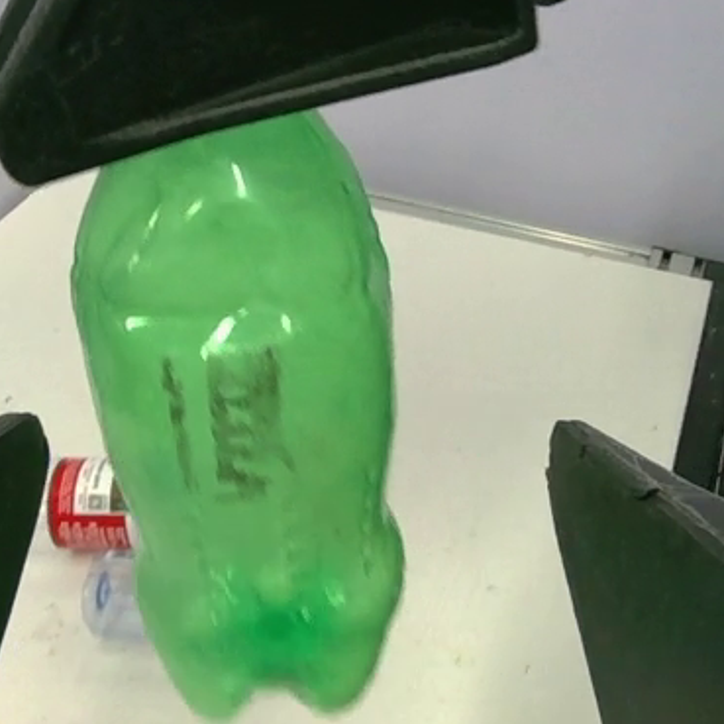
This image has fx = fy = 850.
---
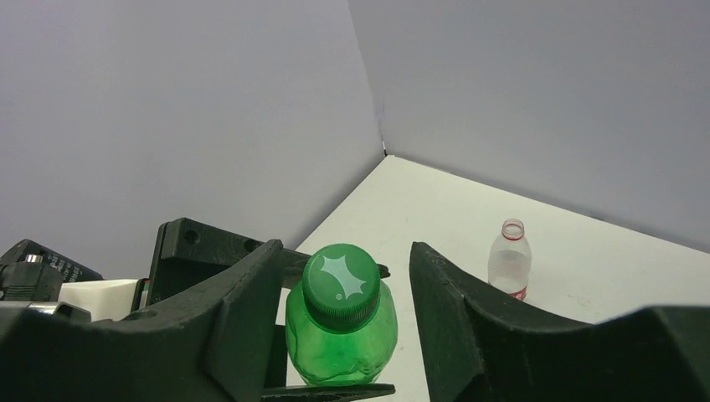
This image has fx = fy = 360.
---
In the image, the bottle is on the right.
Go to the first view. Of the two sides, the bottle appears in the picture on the left.
